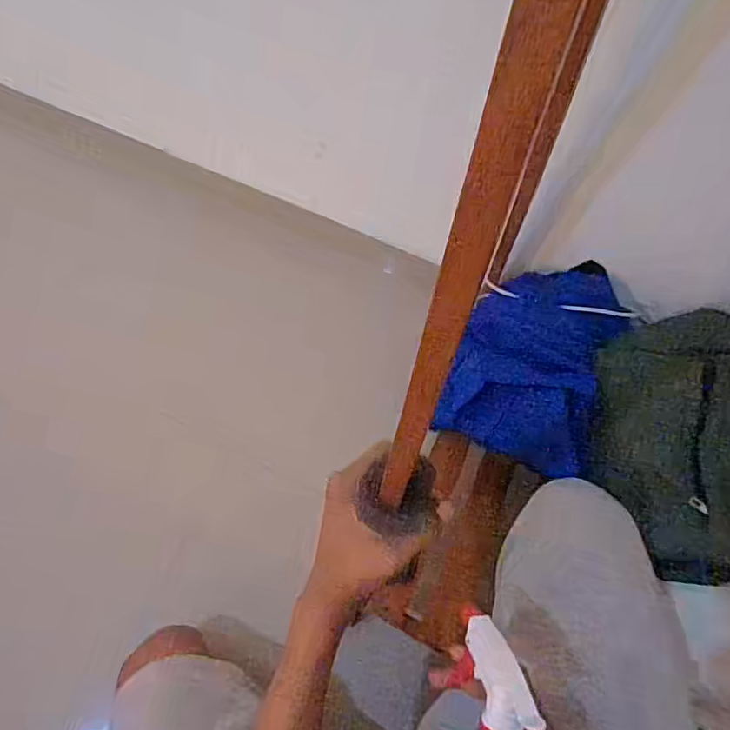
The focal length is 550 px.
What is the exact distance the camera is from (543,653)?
0.465m

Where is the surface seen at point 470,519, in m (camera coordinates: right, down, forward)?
(0.125, 0.183, 0.657)

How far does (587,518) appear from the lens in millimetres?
515

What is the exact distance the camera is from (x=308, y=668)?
0.404 metres

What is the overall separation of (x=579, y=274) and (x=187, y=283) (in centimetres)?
54.2

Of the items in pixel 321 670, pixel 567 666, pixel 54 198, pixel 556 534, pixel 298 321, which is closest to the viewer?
pixel 321 670

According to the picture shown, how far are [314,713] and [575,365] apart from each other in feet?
1.591

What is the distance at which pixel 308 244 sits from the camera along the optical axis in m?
0.871

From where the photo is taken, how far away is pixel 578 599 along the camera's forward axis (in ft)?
1.553

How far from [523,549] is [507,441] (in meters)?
0.186

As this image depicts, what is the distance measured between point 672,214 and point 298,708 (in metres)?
0.669

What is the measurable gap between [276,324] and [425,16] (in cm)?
48.4

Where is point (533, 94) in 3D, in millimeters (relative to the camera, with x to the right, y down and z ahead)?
(48, -77, 157)

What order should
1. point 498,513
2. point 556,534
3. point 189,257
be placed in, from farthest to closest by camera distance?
1. point 189,257
2. point 498,513
3. point 556,534

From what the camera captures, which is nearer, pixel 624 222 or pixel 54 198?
pixel 54 198

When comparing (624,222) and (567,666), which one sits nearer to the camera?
(567,666)

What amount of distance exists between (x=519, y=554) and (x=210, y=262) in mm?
571

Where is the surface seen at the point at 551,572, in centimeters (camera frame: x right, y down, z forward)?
(16.6, 18.5, 49.3)

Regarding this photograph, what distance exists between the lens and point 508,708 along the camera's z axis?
13.39 inches

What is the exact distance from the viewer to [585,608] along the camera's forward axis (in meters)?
0.469

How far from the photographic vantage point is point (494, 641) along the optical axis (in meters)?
0.363

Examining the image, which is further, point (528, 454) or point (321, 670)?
point (528, 454)

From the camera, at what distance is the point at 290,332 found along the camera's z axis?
912 mm
